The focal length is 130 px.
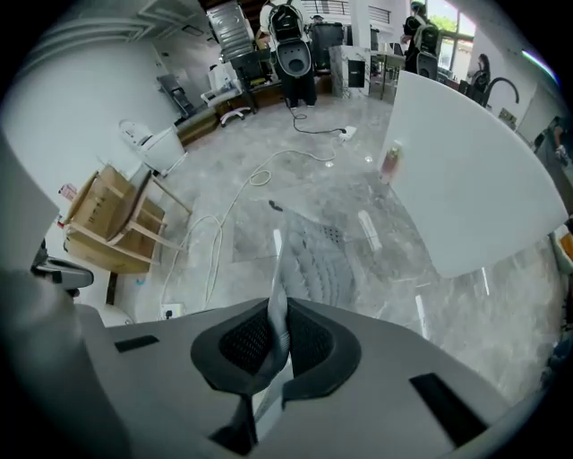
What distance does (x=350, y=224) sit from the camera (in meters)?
0.604

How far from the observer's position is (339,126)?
3.335 ft

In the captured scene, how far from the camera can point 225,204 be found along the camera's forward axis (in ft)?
2.732

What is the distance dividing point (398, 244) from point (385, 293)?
0.233 m

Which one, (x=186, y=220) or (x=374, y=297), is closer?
(x=374, y=297)

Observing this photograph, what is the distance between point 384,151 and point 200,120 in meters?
2.622

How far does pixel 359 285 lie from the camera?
0.482 metres

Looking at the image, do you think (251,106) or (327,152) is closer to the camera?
(327,152)

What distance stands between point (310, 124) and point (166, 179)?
180.8 centimetres

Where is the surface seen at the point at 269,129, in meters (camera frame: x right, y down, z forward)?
(-0.177, -1.049, 1.216)

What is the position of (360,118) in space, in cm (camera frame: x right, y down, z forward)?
(76.7, -115.0, 105.9)

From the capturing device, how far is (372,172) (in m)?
0.717

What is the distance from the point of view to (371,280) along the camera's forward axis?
0.481 meters

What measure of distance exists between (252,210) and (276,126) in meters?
1.074

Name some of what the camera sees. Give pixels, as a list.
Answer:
- grey perforated rubber bath mat [324, 260]

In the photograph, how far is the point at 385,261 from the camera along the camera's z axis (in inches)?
19.58

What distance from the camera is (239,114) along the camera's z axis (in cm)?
154.4
